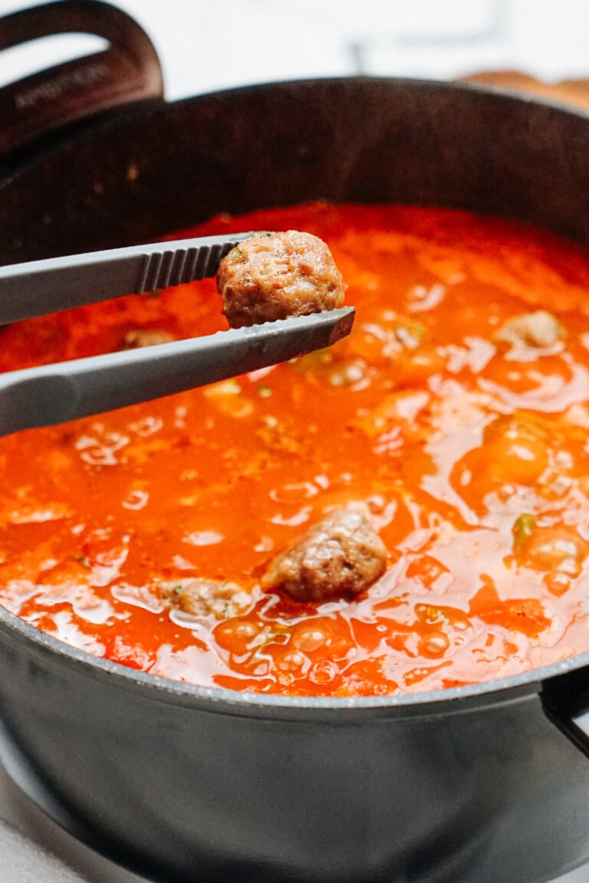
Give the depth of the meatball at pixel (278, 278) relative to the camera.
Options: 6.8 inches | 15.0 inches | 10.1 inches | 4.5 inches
15.0 inches
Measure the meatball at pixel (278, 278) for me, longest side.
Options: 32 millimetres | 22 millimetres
32 millimetres
